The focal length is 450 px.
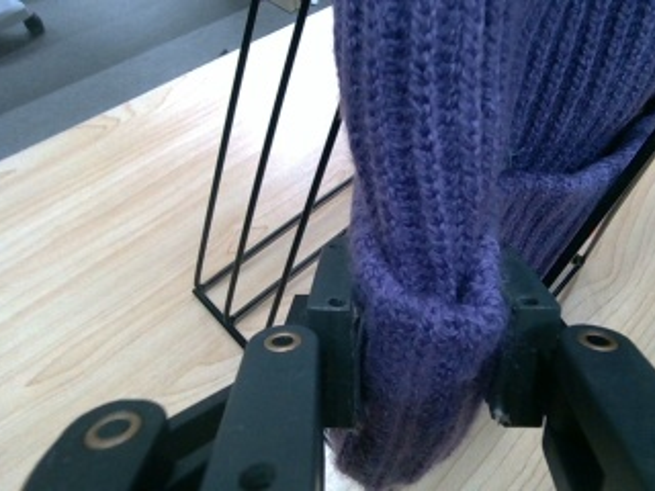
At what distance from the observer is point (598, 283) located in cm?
26.7

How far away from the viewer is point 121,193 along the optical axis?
12.88 inches

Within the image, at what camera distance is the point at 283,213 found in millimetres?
310

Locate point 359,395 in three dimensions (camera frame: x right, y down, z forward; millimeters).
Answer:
(6, 29, 84)

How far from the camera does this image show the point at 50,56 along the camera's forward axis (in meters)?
1.458

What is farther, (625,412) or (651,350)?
(651,350)

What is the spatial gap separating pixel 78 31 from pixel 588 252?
174.9 cm

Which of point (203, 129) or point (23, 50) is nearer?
point (203, 129)

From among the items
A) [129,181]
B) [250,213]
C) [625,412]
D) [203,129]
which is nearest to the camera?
[625,412]

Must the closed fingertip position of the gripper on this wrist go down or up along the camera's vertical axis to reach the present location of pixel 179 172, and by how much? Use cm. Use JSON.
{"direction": "up", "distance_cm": 6.1}

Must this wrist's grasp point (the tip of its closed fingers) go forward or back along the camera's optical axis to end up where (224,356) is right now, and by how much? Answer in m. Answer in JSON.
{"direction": "forward", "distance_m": 0.142}

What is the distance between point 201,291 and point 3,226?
15.2 centimetres

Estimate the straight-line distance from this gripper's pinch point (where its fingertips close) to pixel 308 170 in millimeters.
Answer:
232

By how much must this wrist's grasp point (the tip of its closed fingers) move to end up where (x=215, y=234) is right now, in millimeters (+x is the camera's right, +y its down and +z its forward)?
(-93, -15, 190)

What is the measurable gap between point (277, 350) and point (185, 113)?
34.6 centimetres

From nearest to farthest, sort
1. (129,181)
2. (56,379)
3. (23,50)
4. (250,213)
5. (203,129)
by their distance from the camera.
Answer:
(250,213), (56,379), (129,181), (203,129), (23,50)

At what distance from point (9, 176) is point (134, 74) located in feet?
3.947

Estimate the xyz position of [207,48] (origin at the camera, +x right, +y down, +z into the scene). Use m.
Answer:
(-0.381, -0.636, 1.466)

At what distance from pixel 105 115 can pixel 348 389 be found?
0.373 m

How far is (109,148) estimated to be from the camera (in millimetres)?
355

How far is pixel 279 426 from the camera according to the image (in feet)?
0.183

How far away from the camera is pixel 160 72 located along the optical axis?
1.399 metres

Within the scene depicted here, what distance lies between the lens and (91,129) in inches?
14.49

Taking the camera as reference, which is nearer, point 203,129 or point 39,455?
point 39,455

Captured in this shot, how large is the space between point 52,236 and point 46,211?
0.079 ft

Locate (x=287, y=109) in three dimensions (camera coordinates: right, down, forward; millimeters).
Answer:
(-32, -113, 373)

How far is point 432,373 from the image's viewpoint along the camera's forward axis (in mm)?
76
